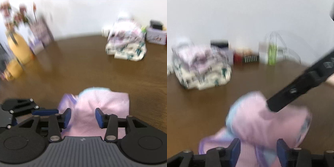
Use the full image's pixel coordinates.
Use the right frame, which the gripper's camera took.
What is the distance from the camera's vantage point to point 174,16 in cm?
48.4

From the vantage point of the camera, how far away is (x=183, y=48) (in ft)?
1.479

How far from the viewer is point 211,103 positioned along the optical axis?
32.9cm

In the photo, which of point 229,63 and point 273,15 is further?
point 273,15

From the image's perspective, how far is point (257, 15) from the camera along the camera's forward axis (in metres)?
0.703

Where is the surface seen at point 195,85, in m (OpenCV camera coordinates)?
(-0.152, 0.003, 0.391)

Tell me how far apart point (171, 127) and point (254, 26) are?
624 mm

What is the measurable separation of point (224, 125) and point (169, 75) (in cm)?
37.0

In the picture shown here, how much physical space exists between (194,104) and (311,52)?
3.317ft

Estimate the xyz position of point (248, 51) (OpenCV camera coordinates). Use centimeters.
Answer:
(-0.9, -15.0, 68.8)

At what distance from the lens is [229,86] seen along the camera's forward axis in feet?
1.379

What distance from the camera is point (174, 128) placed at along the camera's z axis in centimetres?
24.2

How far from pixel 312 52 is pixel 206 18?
841mm

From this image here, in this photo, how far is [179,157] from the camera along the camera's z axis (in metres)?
0.082

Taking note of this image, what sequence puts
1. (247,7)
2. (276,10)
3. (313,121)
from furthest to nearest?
(276,10) > (247,7) > (313,121)

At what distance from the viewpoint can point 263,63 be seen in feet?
2.188

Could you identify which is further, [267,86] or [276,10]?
[276,10]
